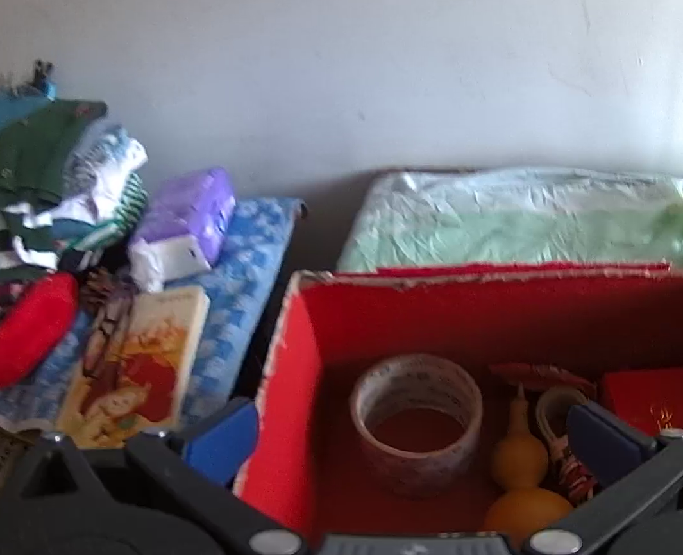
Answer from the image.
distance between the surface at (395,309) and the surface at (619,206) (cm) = 39.2
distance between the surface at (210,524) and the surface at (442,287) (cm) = 22.6
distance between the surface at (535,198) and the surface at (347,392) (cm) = 35.0
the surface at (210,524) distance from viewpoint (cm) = 6.5
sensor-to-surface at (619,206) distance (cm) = 51.0
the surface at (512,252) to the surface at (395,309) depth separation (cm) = 18.8
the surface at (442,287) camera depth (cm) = 27.4
